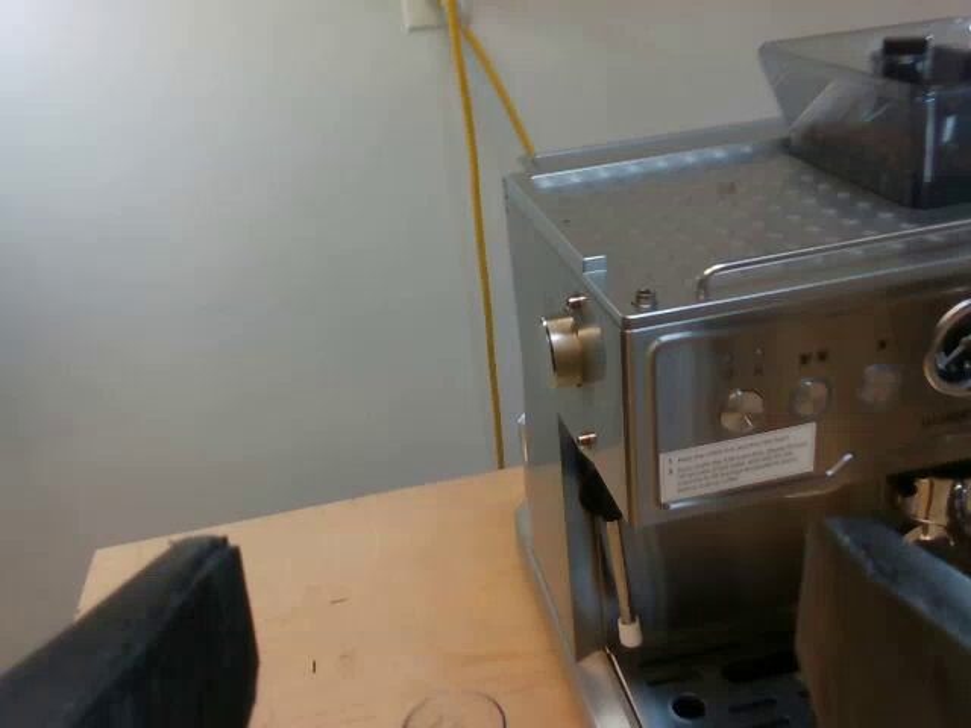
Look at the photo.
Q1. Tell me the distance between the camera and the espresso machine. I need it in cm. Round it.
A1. 35 cm

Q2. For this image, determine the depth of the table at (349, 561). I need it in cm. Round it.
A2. 76 cm

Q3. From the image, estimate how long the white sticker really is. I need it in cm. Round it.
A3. 7 cm

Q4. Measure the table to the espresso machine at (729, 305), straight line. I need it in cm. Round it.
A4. 49 cm

